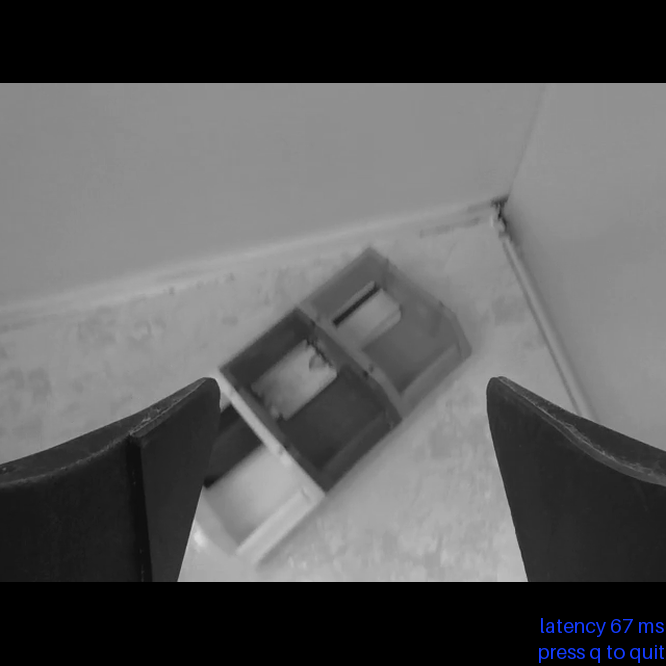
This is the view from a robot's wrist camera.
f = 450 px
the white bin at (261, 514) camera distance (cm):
52
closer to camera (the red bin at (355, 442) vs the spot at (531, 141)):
red bin at (355, 442)
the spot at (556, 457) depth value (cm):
10
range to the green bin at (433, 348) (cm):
57
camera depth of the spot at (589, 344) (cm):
52
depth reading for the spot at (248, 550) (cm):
48
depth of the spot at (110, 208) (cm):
56
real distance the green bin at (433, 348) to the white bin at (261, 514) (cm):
29
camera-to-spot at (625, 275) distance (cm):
44
